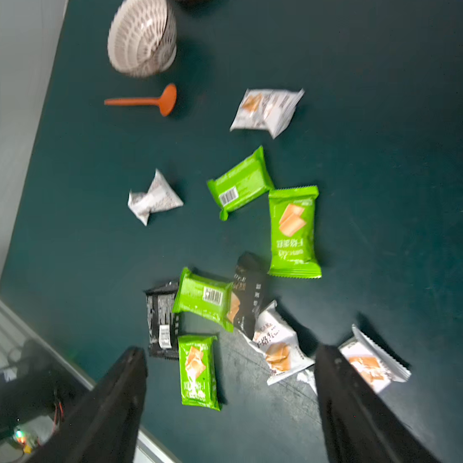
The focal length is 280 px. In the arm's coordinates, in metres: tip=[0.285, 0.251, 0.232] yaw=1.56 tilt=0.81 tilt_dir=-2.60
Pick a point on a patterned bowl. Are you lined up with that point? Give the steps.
Patterned bowl: at (141, 40)
Spot straight below the gripper: (328, 302)
Gap right in the image ~ -0.227 m
Gap up in the image ~ 0.330 m
Image right, in the arm's axes = (cos(yaw), sin(yaw)) = (cos(1.56), sin(1.56)) = (0.011, 1.000)
Image up, in the arm's axes = (-sin(yaw), cos(yaw)) = (-1.000, 0.011)
Move = gap right * image right + gap up * image up = -0.227 * (0.011, 1.000) + 0.330 * (-1.000, 0.011) = (-0.332, -0.223) m
Goal = tip + move = (0.285, 0.251) + (-0.332, -0.223) = (-0.047, 0.028) m
Distance to move = sqrt((-0.332)**2 + (-0.223)**2) = 0.400 m
Lined up (within 0.02 m)? 0.400 >= 0.02, so no
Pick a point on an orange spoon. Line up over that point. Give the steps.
Orange spoon: at (166, 100)
Spot straight below the gripper: (328, 302)
Gap right in the image ~ -0.207 m
Gap up in the image ~ 0.257 m
Image right, in the arm's axes = (cos(yaw), sin(yaw)) = (cos(1.56), sin(1.56)) = (0.011, 1.000)
Image up, in the arm's axes = (-sin(yaw), cos(yaw)) = (-1.000, 0.011)
Move = gap right * image right + gap up * image up = -0.207 * (0.011, 1.000) + 0.257 * (-1.000, 0.011) = (-0.259, -0.204) m
Goal = tip + move = (0.285, 0.251) + (-0.259, -0.204) = (0.026, 0.047) m
Distance to move = sqrt((-0.259)**2 + (-0.204)**2) = 0.330 m
Lined up before the move (within 0.02 m)? 0.330 >= 0.02, so no
